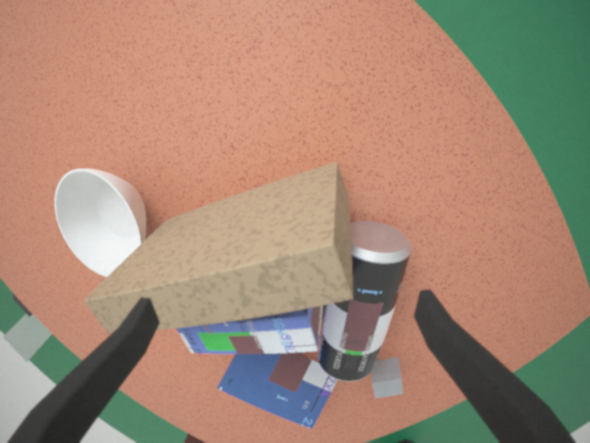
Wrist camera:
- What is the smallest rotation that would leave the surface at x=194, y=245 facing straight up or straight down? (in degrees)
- 90°
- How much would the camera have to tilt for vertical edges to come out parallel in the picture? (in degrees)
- 63°
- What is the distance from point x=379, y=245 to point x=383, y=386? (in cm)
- 17.3 cm
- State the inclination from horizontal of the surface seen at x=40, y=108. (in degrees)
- 0°
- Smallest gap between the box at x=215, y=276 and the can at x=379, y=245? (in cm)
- 1.4 cm
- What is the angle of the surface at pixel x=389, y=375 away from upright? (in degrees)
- 0°
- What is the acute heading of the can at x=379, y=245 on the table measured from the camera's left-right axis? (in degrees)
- 87°
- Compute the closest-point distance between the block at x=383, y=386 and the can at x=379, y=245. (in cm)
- 3.1 cm
